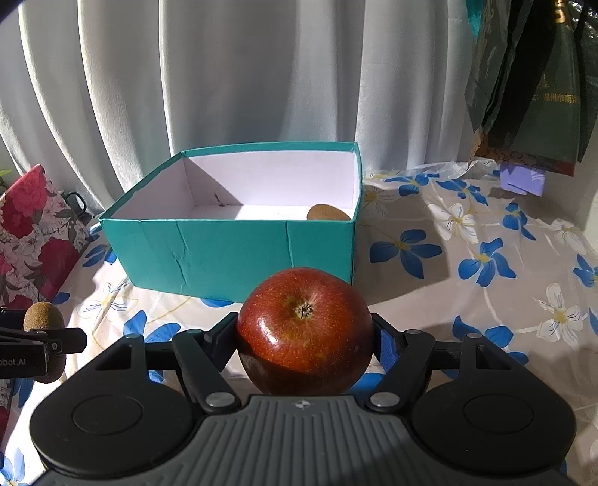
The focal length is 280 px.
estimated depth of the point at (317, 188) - 0.416 m
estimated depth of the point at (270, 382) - 0.103 m
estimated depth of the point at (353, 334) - 0.104 m
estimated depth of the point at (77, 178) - 0.448 m
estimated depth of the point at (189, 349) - 0.081 m
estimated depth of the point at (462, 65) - 0.373 m
